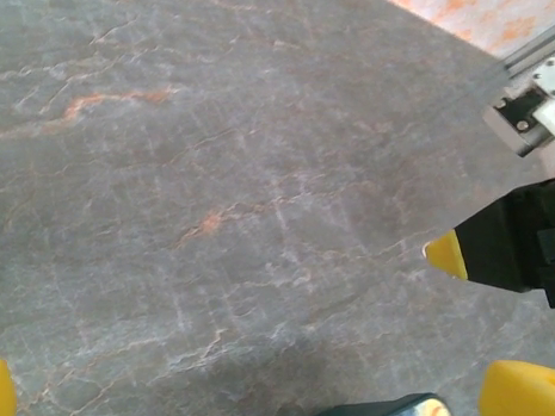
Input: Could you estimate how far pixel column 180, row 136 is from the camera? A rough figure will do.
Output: 13 in
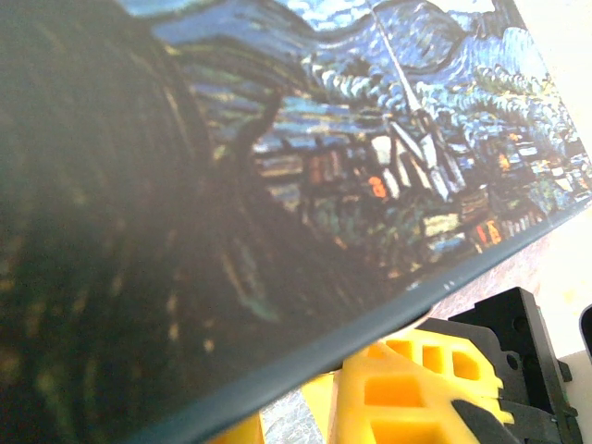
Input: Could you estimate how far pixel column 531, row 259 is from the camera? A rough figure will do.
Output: 19 in
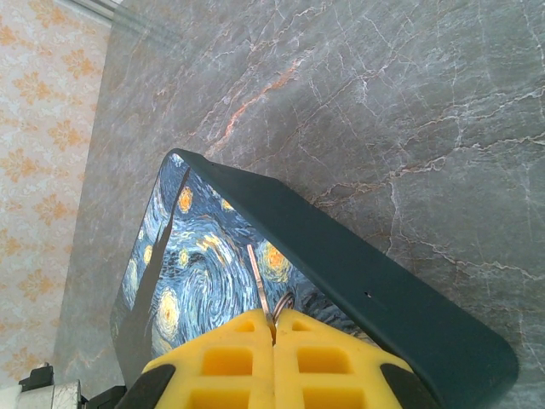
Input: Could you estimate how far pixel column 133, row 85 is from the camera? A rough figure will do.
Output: 19 in
